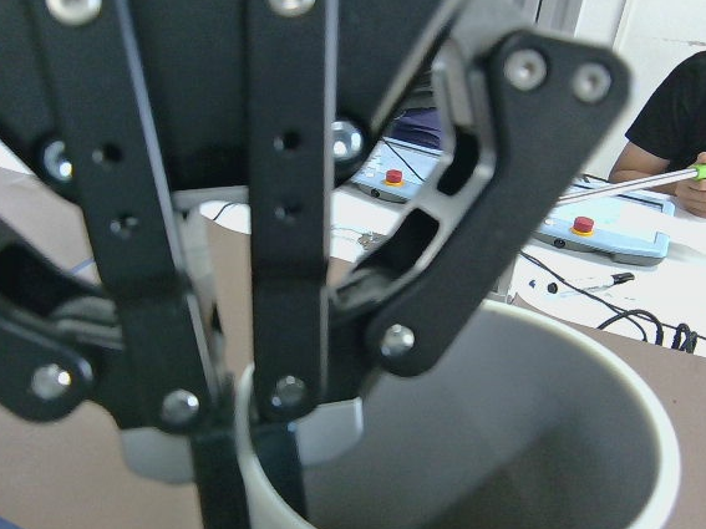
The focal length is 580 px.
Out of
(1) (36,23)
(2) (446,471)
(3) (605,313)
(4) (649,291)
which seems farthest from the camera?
(4) (649,291)

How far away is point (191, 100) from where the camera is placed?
0.246 feet

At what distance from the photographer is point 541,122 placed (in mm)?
85

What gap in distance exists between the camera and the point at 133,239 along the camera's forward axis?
7.9 centimetres

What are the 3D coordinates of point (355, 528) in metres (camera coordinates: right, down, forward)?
(0.001, 0.084, 0.182)

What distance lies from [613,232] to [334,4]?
3.066 feet

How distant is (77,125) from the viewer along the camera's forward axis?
7.2 cm

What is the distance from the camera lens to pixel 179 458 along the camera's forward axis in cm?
9.9

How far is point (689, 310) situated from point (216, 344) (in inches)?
33.38

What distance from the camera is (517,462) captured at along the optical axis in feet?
0.523

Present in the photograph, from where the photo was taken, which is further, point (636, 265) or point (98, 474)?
point (636, 265)

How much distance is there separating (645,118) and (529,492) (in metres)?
1.344

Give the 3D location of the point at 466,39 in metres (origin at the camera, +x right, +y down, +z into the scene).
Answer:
(0.016, -0.032, 0.083)

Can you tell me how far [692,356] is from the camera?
54.7cm

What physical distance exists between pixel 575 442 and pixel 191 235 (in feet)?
0.354

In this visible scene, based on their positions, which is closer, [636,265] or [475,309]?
[475,309]

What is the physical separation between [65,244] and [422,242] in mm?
641

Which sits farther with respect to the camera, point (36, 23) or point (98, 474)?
point (98, 474)

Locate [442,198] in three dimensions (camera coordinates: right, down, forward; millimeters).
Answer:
(15, -11, 97)

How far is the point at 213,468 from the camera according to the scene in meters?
0.101

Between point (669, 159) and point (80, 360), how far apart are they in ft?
4.594

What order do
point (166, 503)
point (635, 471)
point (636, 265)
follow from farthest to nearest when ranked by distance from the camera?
point (636, 265) → point (166, 503) → point (635, 471)

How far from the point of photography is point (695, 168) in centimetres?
101.8
